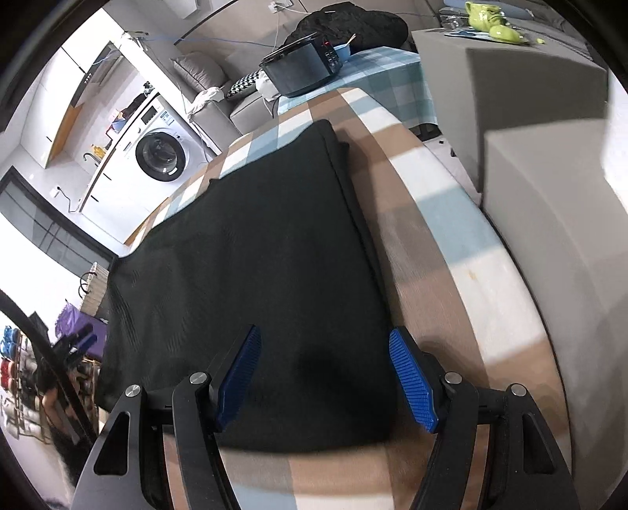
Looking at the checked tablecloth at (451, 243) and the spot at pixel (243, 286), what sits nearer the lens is the checked tablecloth at (451, 243).
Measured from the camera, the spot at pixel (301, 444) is 12.7 centimetres away.
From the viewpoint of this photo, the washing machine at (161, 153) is 150.1 centimetres away.
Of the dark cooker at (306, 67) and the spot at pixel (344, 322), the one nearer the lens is the spot at pixel (344, 322).
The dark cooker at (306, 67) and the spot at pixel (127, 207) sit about 241.9 centimetres from each other.
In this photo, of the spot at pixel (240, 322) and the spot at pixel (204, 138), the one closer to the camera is the spot at pixel (240, 322).
